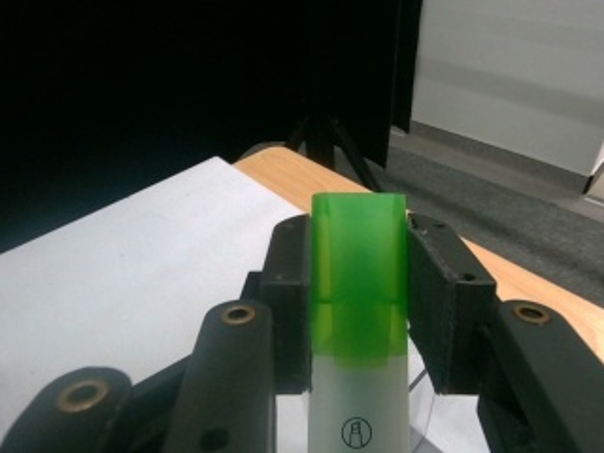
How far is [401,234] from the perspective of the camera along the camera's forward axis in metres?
0.091

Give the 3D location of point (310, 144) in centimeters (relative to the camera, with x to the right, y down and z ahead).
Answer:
(3.4, -31.1, 155.4)

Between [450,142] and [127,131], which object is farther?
[450,142]

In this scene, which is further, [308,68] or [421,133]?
[421,133]

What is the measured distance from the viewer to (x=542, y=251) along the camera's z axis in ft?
4.161

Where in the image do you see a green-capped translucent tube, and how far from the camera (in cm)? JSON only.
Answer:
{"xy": [357, 312], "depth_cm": 8.6}

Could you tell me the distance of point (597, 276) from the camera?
117.2cm

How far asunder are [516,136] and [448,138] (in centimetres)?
29.5

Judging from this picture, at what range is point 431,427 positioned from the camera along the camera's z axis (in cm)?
25.3

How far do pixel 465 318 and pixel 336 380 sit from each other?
1.11 inches

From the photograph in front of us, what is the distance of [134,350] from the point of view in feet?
1.060

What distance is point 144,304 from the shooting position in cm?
35.9

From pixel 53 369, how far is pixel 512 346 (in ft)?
1.142

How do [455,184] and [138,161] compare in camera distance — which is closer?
[138,161]

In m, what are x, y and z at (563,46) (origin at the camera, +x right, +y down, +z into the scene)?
(0.869, -0.599, 1.311)

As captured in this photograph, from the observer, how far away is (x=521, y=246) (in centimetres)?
129.6

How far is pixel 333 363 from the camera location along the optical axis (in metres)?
0.082
